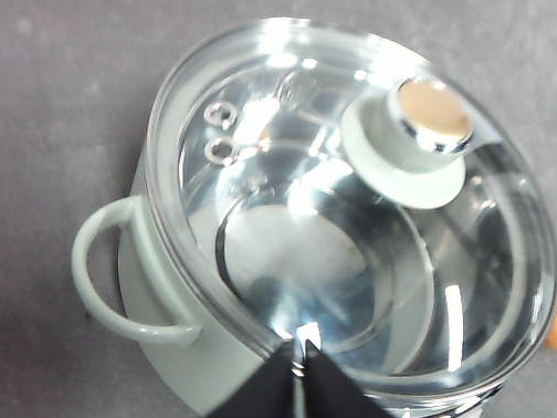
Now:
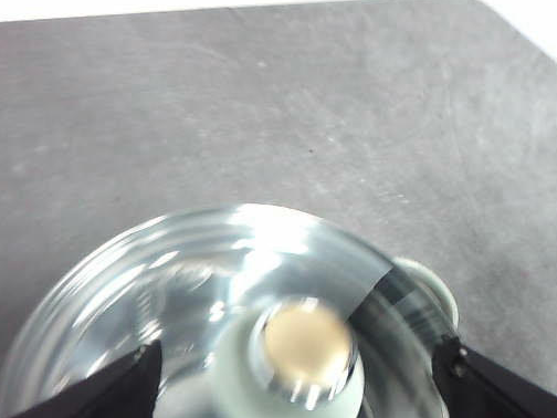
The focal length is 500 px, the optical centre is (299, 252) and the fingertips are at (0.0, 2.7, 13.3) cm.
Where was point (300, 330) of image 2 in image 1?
[428, 100]
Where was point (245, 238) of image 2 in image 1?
[364, 71]
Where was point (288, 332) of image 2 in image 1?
[419, 98]
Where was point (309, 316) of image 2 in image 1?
[437, 94]
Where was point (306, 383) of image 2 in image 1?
[429, 135]
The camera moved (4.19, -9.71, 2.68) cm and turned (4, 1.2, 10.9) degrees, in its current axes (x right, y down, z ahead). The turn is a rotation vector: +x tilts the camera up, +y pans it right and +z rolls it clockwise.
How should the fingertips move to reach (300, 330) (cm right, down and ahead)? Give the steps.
Match in image 1: (428, 100)
Lens distortion: small
Corrected for the turn = (428, 100) rotated by (-4, -1.2, -10.9) degrees = (388, 118)
Disparity in y = 118 - 330 = -212 px
Pixels from centre = 118 - 252 = -134 px
Depth = (focal length · move down - pixels from centre · move ahead) / disparity = (500 · (-9.71) - (-134) · 2.68) / (-212) = (-4855 - (-359.12)) / (-212) = -4495.88 / (-212) = 21.2 cm
Right of the camera = (x - centre x) · depth / focal length = (300 - 299) · 21.2 / 500 = 0.0 cm
Down from the camera = (y - centre y) · depth / focal length = (330 - 252) · 21.2 / 500 = 3.3 cm
From the fingertips = (right, down, depth) - fingertips = (0.0, 3.3, 21.2) - (0.0, 2.7, 13.3) = (0.0, 0.6, 7.9) cm
Would closing now pinch that exact spot? no
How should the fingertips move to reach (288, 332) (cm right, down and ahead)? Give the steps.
Match in image 1: (419, 98)
Lens distortion: small
Corrected for the turn = (419, 98) rotated by (-4, -1.2, -10.9) degrees = (379, 118)
Disparity in y = 118 - 332 = -214 px
Pixels from centre = 118 - 252 = -134 px
Depth = (focal length · move down - pixels from centre · move ahead) / disparity = (500 · (-9.71) - (-134) · 2.68) / (-214) = (-4855 - (-359.12)) / (-214) = -4495.88 / (-214) = 21.0 cm
Right of the camera = (x - centre x) · depth / focal length = (288 - 299) · 21.0 / 500 = -0.5 cm
Down from the camera = (y - centre y) · depth / focal length = (332 - 252) · 21.0 / 500 = 3.4 cm
From the fingertips = (right, down, depth) - fingertips = (-0.5, 3.4, 21.0) - (0.0, 2.7, 13.3) = (-0.5, 0.7, 7.7) cm
Would closing now pinch that exact spot? no
